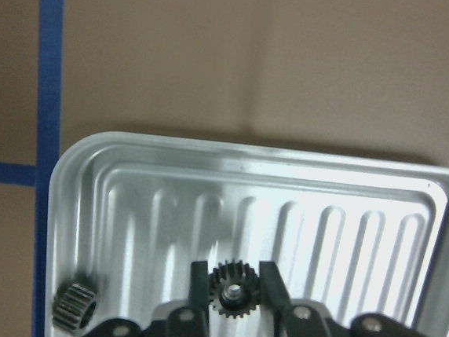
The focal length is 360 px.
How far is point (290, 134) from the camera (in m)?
0.168
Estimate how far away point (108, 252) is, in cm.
17.5
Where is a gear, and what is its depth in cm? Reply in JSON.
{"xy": [233, 280], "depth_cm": 14.8}
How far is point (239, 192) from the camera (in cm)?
17.1
